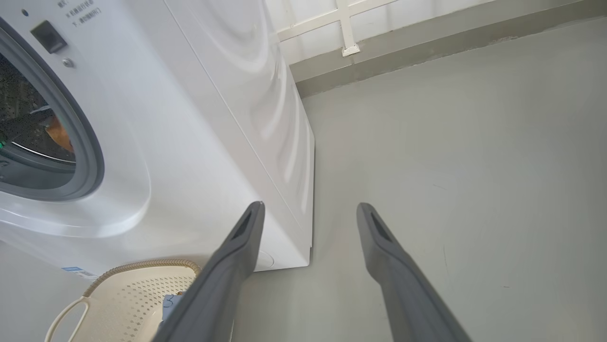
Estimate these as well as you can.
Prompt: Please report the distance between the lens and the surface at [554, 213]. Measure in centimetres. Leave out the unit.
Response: 34.4

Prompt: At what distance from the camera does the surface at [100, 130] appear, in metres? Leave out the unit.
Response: 0.245

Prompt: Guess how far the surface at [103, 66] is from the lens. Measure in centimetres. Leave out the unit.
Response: 17.9

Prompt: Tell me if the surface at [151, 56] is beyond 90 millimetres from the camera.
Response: yes

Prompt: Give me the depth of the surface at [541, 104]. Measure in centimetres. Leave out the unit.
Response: 49.9

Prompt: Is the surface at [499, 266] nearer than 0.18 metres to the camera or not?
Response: no

